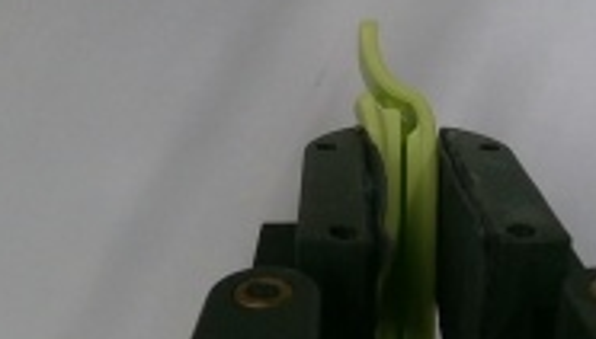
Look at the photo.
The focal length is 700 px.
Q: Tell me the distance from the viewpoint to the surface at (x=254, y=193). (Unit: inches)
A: Maybe 5.6 inches.
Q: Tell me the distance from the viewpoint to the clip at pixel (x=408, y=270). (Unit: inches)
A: Maybe 3.8 inches.
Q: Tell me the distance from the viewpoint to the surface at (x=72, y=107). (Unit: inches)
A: Maybe 6.3 inches.
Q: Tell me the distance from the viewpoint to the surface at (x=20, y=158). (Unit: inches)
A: Maybe 6.3 inches.
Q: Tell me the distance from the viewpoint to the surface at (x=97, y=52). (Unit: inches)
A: Maybe 6.3 inches.
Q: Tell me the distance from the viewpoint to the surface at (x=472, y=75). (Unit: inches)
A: Maybe 5.4 inches.
